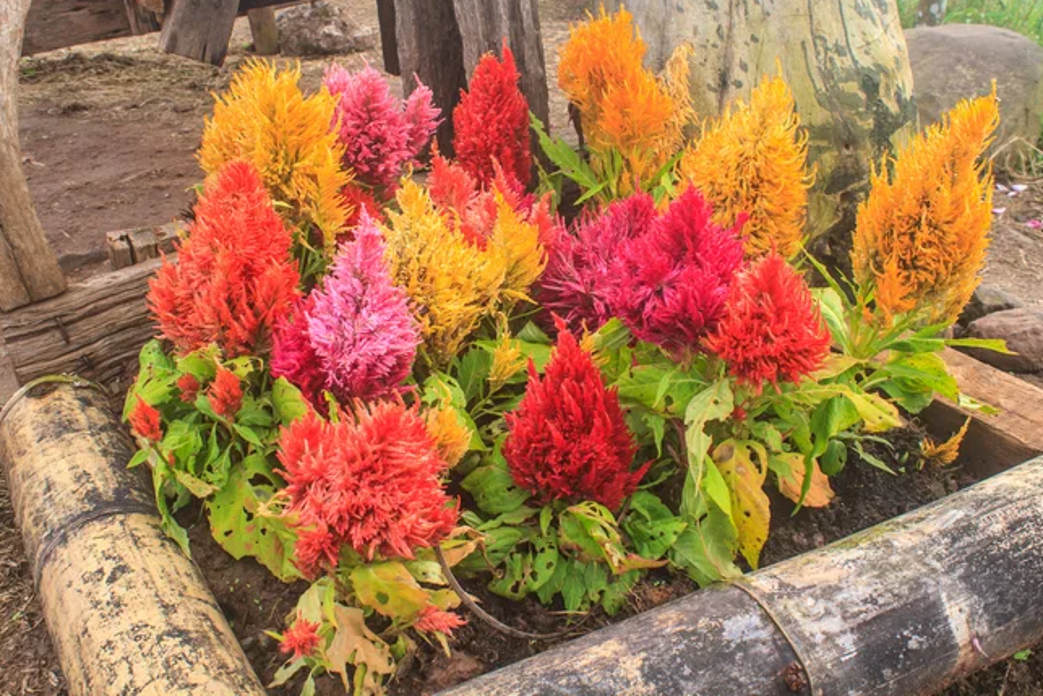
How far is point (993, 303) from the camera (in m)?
3.36
